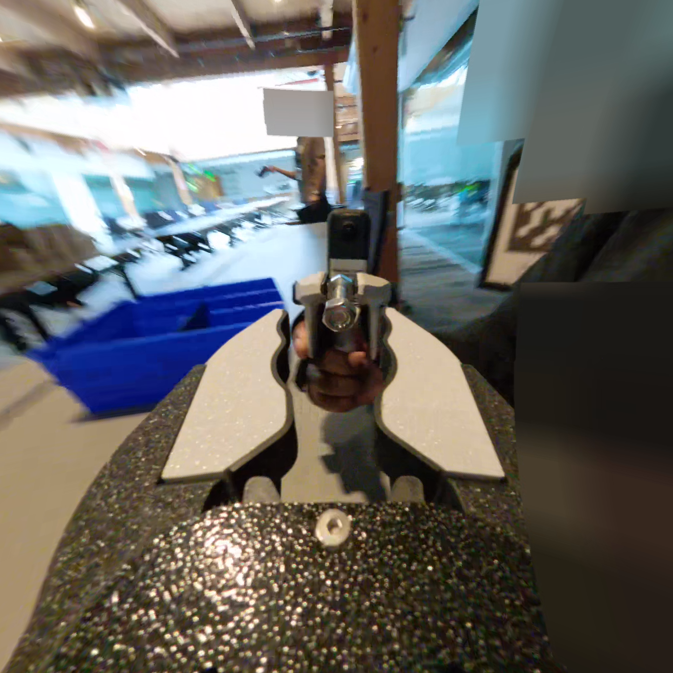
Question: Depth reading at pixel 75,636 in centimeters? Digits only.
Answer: 3.9

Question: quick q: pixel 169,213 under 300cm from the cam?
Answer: no

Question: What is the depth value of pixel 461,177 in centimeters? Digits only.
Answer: 368.4

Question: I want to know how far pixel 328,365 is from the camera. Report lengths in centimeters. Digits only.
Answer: 24.4

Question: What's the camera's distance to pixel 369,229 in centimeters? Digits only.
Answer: 28.8

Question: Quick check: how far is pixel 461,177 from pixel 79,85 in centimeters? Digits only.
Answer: 582.6

